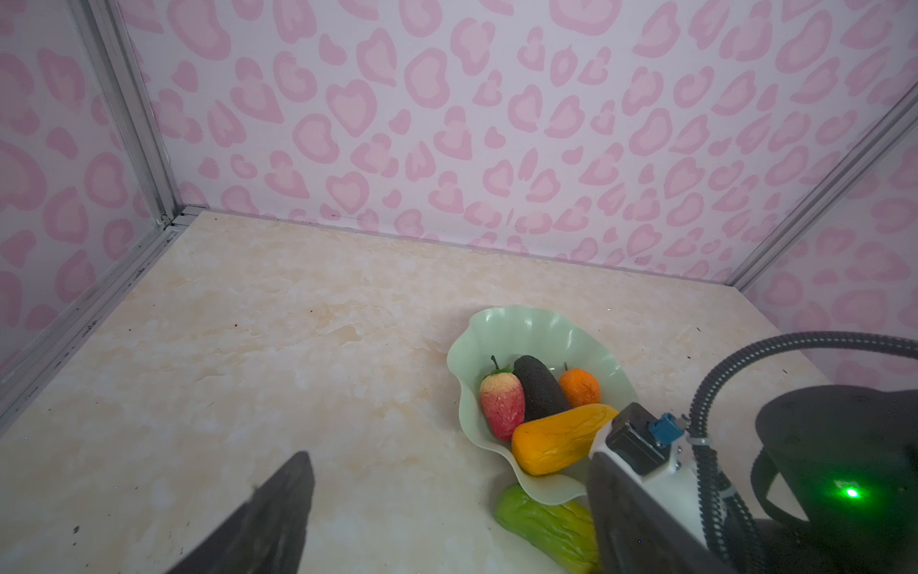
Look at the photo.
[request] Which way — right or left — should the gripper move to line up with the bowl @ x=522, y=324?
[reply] Right
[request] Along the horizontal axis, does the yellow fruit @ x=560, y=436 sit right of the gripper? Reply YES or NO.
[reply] YES
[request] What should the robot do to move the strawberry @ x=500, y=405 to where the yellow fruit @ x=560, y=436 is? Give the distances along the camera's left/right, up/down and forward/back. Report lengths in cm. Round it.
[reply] 5 cm to the right, 2 cm down and 3 cm back
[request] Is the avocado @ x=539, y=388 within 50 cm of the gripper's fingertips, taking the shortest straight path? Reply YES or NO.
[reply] YES
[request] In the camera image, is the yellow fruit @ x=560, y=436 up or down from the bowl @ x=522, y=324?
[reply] Down
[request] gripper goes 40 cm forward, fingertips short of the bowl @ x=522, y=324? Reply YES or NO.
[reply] NO
